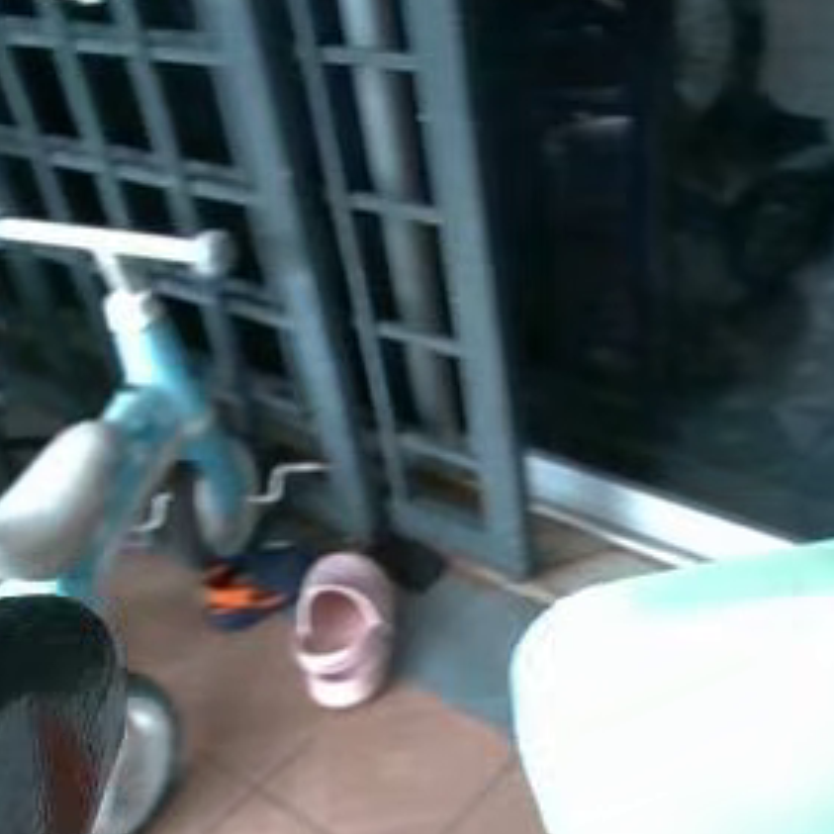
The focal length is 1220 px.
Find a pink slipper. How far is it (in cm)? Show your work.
Pixel: (342, 618)
Edges: (344, 553), (344, 707)
Span in pixels = 707 - 553 = 154 px
Real span ~ 16.5 cm
Distance from the camera = focal length * real span / span in pixels = 1220 * 16.5 / 154 = 130.7 cm
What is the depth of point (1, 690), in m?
0.078
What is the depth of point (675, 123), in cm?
102.3
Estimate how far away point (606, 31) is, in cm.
100.7
